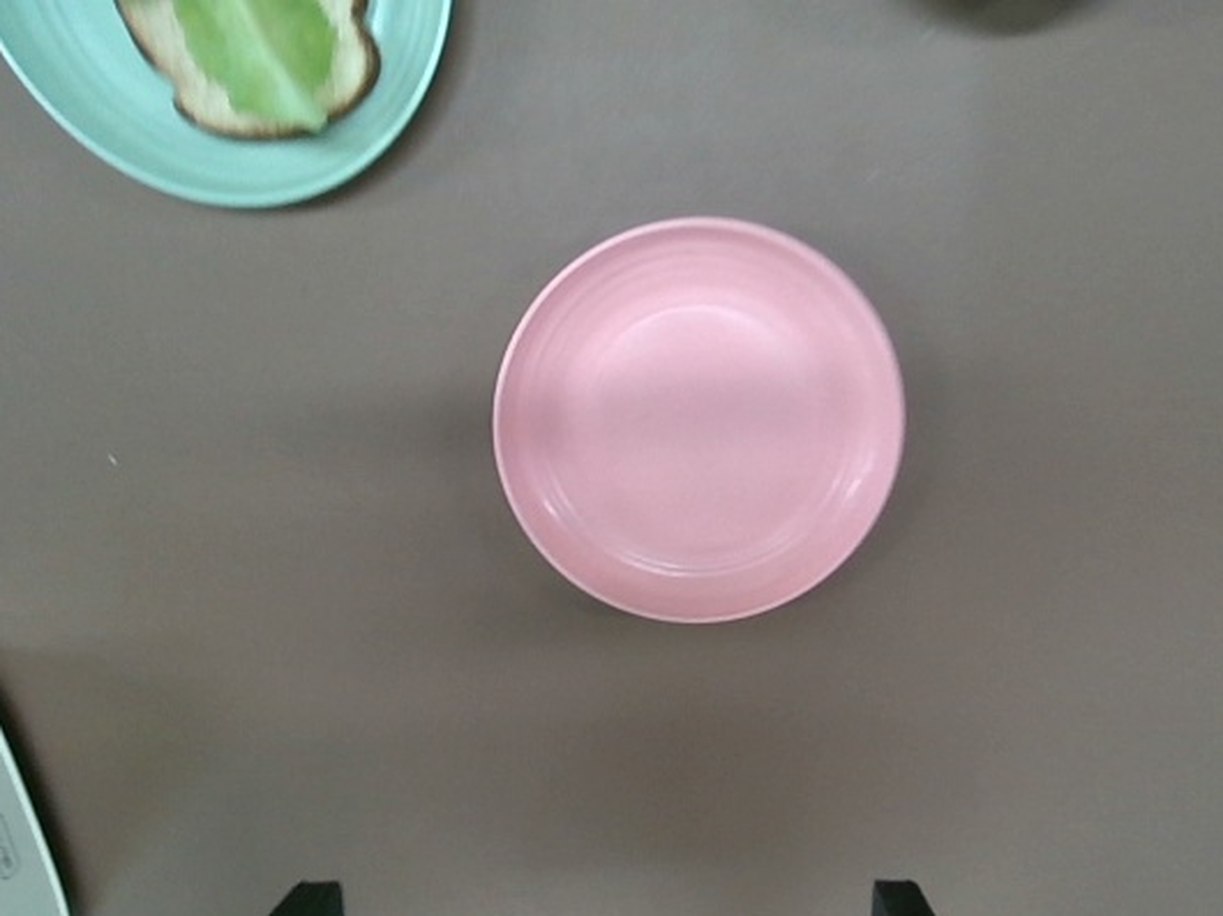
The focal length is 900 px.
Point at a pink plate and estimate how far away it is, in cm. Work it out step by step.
Position in the image: (700, 416)
Edge pixels: (494, 450), (903, 391)
Size in pixels = √((903 − 494)² + (450 − 391)²) = 413 px
Real size ≈ 20.0 cm
Depth = focal length × real size ÷ size in pixels = 900 × 20.0 ÷ 413 = 43.6 cm
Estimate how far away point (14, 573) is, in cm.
47.8
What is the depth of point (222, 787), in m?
0.53
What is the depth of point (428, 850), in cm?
54.3
